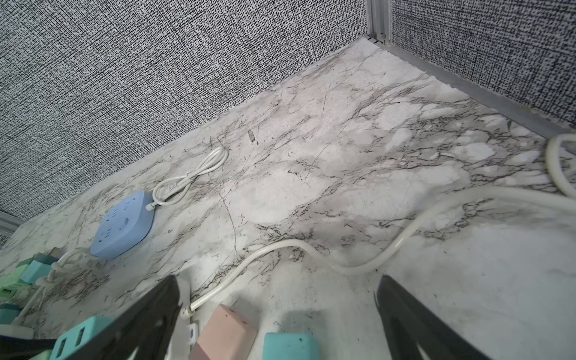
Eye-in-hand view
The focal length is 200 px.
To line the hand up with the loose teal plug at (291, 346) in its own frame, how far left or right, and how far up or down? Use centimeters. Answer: right: 0.7 cm, down: 8.9 cm
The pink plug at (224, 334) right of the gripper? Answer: nope
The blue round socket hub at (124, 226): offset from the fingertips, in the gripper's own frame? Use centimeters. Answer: left: 26.3 cm, down: 13.3 cm, forward: 20.0 cm
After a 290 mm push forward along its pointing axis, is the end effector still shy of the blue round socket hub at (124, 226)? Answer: nope
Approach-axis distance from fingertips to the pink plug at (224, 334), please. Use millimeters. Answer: 37 mm
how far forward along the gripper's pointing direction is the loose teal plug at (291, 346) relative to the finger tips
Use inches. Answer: 0.8 in
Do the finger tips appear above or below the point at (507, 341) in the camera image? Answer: above
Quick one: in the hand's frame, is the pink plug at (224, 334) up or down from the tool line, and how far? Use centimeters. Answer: down: 10.8 cm
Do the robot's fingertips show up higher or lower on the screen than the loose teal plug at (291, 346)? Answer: higher
